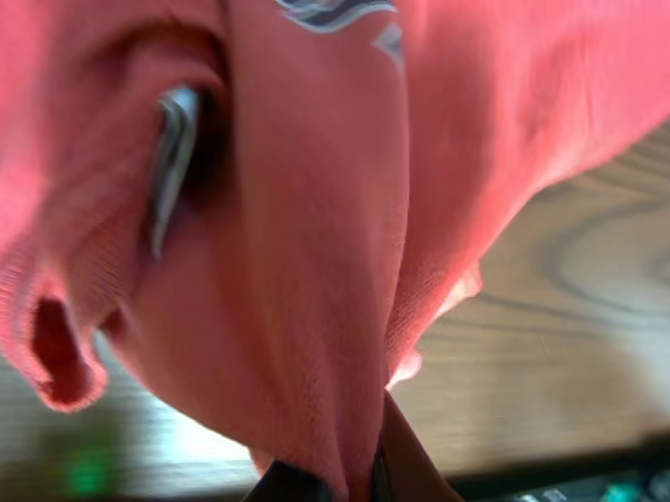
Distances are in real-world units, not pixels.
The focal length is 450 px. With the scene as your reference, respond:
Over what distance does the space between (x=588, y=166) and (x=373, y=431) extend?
23.1cm

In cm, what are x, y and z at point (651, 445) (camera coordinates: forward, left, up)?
(36.8, -26.6, -16.4)

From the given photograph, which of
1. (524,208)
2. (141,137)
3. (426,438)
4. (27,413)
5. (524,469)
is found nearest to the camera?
(141,137)

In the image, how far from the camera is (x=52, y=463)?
0.21 metres

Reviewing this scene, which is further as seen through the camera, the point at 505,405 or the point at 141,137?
the point at 505,405

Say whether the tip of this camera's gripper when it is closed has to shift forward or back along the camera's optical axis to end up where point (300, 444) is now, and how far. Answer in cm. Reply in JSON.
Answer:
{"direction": "back", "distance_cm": 2.8}

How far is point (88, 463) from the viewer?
21.4cm

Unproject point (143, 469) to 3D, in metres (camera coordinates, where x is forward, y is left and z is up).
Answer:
(0.224, 0.094, -0.107)

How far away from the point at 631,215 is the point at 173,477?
299mm

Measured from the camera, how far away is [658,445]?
0.37m

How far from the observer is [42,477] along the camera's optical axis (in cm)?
20.9

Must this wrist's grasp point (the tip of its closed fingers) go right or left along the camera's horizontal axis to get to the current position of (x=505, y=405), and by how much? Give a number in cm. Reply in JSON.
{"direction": "right", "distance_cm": 11.0}

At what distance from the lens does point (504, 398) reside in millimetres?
289

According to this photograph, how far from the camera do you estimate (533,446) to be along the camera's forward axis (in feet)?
1.04

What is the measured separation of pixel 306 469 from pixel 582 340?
0.29 metres

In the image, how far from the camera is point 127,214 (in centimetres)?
14.9

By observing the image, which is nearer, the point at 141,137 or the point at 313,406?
the point at 313,406

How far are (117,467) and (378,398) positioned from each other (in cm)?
19.8

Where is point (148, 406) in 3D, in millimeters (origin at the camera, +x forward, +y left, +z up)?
(214, 87, -73)

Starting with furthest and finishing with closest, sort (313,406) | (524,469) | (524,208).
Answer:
(524,469) > (524,208) > (313,406)

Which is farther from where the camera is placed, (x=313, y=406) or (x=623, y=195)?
(x=623, y=195)

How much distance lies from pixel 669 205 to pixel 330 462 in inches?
11.91

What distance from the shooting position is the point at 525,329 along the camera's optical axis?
27.4 centimetres

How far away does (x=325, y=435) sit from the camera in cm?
7.1

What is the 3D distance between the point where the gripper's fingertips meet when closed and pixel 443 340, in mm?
172

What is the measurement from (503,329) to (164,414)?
19.1 centimetres

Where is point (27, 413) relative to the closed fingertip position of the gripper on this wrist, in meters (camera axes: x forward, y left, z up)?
(0.102, 0.134, -0.036)
